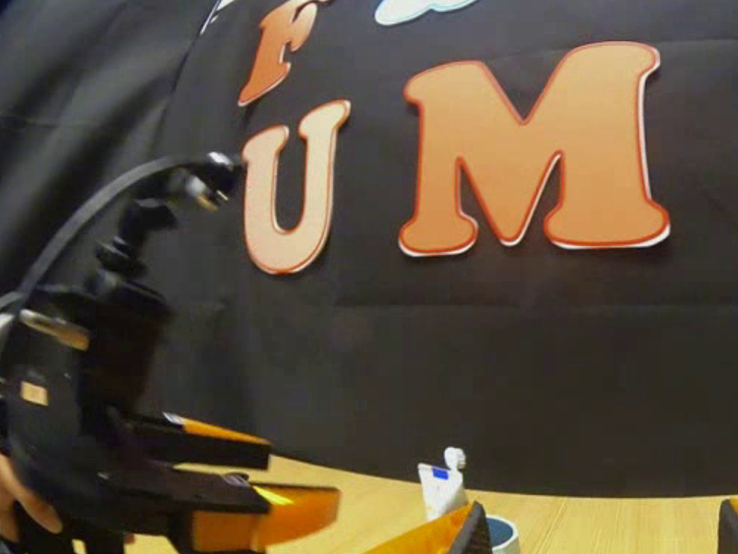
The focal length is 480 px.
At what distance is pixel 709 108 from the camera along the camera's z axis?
1.332 ft

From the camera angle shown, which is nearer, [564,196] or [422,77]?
[564,196]

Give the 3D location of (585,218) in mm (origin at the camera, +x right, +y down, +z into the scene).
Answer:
(246, -80, 502)

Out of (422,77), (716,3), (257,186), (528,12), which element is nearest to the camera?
(716,3)

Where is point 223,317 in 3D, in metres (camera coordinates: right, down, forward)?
(-0.317, 0.085, 0.958)

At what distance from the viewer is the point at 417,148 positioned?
65.1 centimetres

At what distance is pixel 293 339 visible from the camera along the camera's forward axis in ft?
2.678

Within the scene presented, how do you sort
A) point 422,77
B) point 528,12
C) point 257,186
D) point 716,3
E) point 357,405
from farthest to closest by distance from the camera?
1. point 257,186
2. point 357,405
3. point 422,77
4. point 528,12
5. point 716,3

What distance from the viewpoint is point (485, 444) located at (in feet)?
2.000

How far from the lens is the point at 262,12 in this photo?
38.98 inches

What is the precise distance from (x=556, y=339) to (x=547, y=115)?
0.321 metres

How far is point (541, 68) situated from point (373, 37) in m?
0.339

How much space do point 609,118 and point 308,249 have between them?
50.9 cm

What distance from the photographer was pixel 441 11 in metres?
0.658

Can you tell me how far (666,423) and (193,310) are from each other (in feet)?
3.129

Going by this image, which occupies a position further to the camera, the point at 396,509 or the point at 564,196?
the point at 396,509

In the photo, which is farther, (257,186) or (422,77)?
(257,186)

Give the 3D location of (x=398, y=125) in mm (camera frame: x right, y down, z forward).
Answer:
(27, -249, 676)

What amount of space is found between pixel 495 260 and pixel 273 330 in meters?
0.454

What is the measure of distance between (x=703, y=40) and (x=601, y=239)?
1.070 feet

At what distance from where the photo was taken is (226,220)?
95.2cm

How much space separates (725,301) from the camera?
1.337 feet

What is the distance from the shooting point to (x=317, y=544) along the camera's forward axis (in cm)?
49.3
